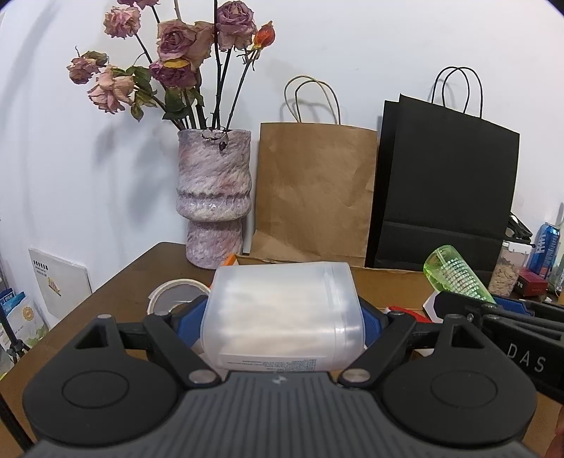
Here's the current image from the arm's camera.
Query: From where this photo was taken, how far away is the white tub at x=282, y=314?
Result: It's 12.1 cm away.
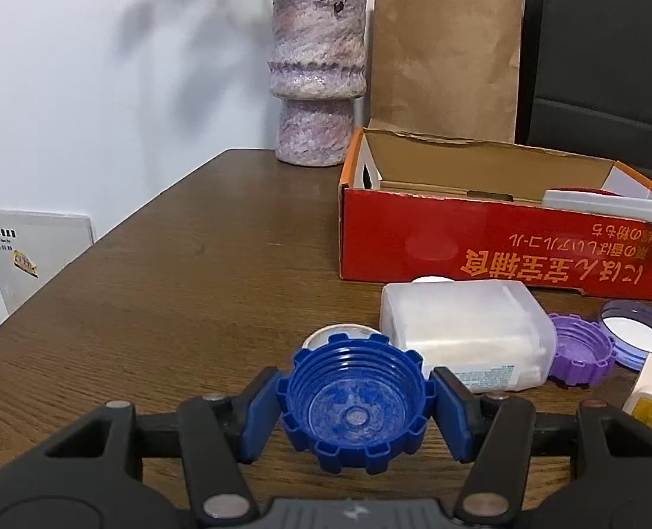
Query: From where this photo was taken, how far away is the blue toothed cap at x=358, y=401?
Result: It's 14.4 cm away.
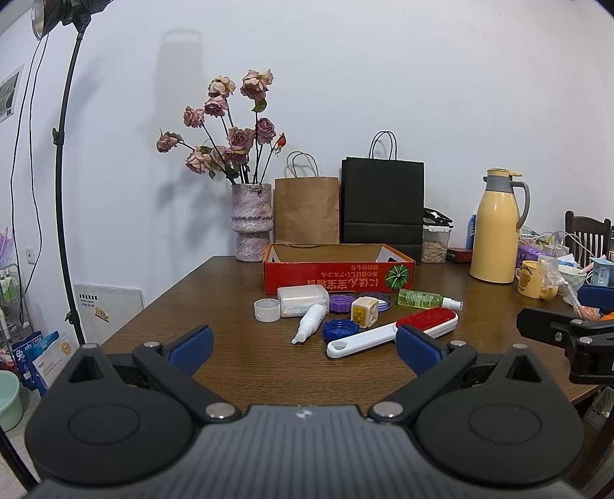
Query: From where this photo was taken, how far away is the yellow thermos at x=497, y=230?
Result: It's 63.2 cm away.
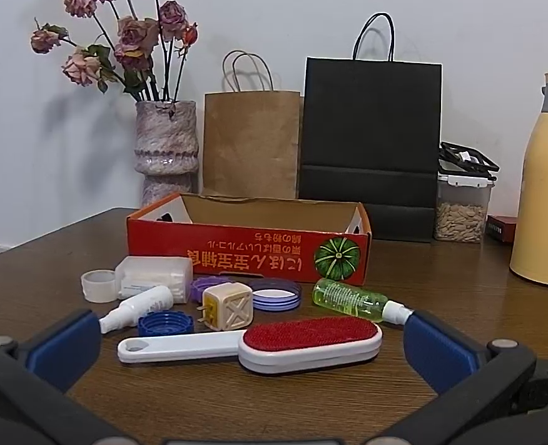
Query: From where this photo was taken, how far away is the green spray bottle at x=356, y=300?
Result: It's 48.7 cm away.
